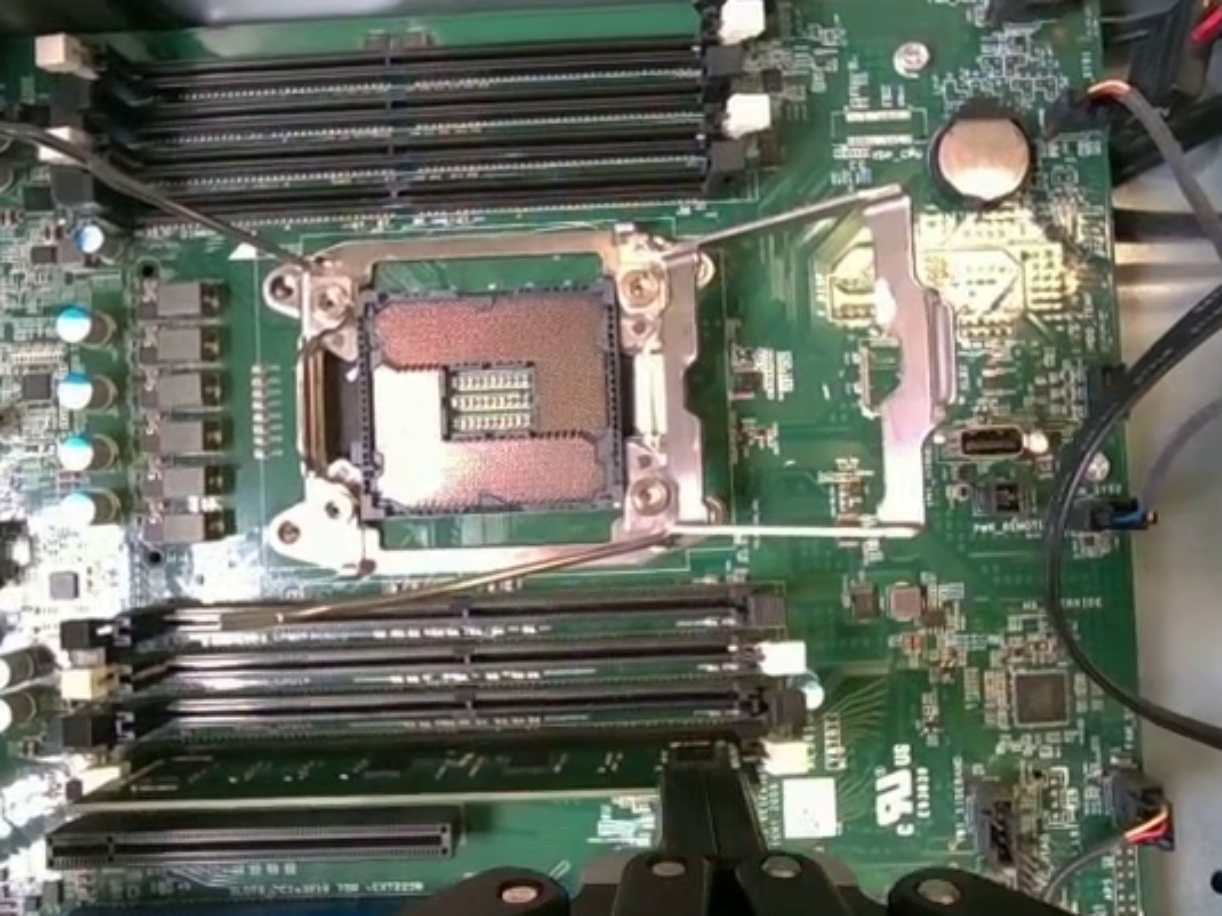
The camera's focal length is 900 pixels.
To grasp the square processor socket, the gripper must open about 57mm.
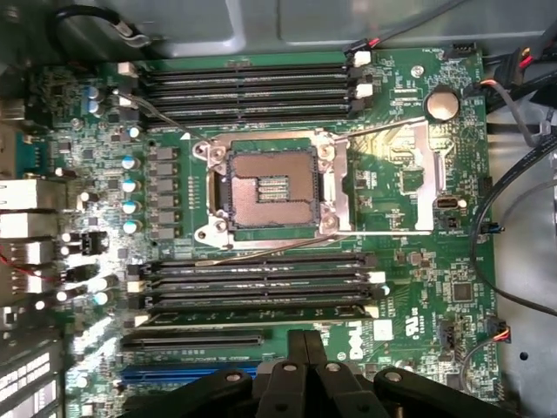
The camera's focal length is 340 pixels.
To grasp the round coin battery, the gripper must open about 23mm.
